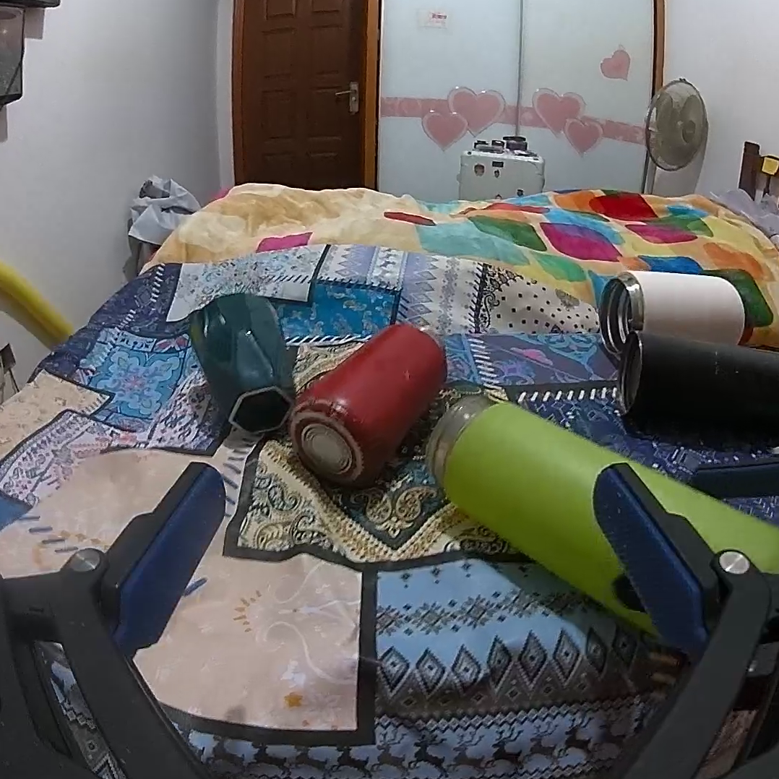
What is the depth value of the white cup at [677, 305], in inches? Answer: 13.1in
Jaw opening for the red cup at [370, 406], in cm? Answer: 5.7cm
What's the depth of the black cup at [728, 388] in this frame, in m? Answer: 0.253m
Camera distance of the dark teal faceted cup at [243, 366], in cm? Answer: 26.9cm
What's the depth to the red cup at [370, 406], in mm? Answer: 230mm
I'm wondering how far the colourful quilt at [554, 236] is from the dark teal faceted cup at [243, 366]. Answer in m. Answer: 0.714m
